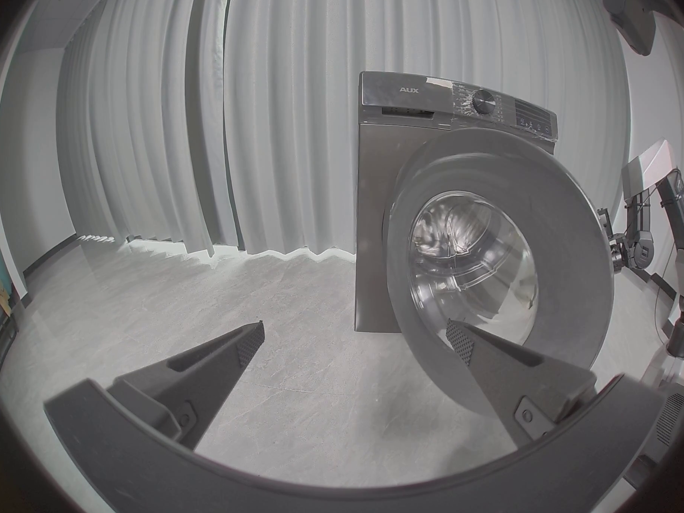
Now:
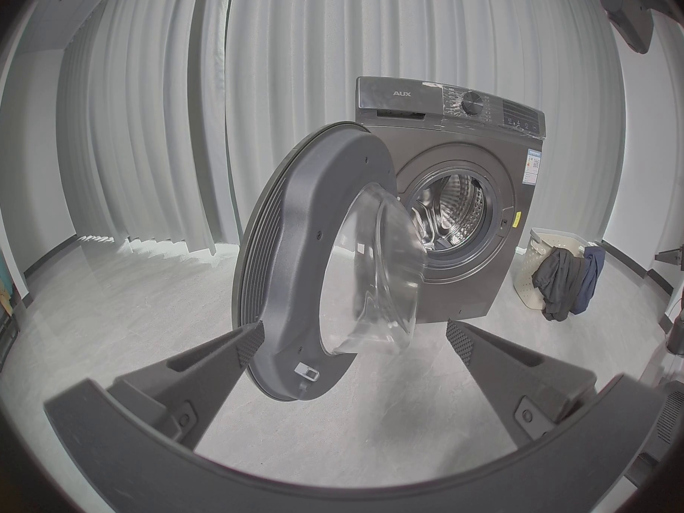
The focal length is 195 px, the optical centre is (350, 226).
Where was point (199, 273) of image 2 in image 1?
[197, 275]
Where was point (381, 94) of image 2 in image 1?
[386, 90]
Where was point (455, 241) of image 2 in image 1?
[460, 247]
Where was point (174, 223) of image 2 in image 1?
[173, 223]
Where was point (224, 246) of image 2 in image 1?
[222, 247]
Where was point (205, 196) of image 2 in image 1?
[204, 197]
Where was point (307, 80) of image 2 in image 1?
[308, 78]
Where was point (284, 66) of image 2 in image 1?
[285, 63]
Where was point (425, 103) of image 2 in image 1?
[434, 101]
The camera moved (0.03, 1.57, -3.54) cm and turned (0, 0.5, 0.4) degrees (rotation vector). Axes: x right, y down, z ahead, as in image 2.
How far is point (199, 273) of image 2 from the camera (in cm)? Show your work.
Match in image 1: (197, 275)
Lens distortion: too large to triangulate
Estimated depth ≈ 100.8 cm
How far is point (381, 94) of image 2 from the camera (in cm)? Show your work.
Match in image 1: (386, 90)
Lens distortion: too large to triangulate
Estimated depth ≈ 41.0 cm
